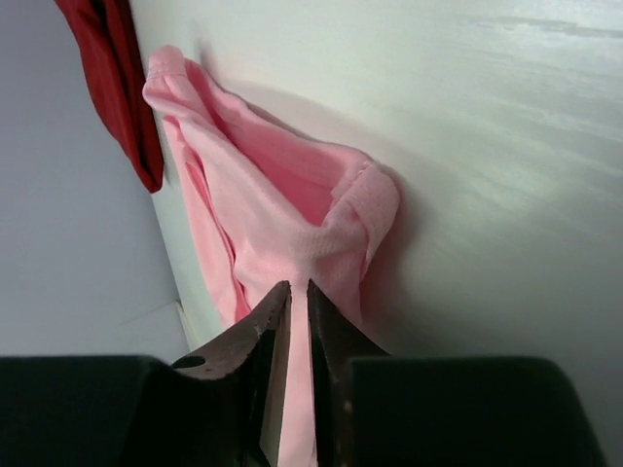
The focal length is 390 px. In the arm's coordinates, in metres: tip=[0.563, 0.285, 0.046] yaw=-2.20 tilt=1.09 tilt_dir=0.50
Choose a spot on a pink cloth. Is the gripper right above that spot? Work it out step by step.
Pink cloth: at (263, 195)
Where the gripper would land: (299, 286)
Gap right in the picture ≈ -0.022 m
Gap up in the picture ≈ 0.031 m
Picture right, in the arm's axes = (cos(yaw), sin(yaw)) = (cos(-2.20), sin(-2.20)) = (-0.589, -0.808)
Picture up, in the arm's axes = (-sin(yaw), cos(yaw)) = (0.808, -0.589)
Move = gap right · picture right + gap up · picture up = -0.022 · (-0.589, -0.808) + 0.031 · (0.808, -0.589) = (0.038, 0.000) m
Goal = tip + move = (0.563, 0.285) + (0.038, 0.000) = (0.601, 0.285) m
Length of the move = √(0.038² + 0.000²) = 0.038 m
Lined up (within 0.02 m)? 0.038 ≥ 0.02, so no
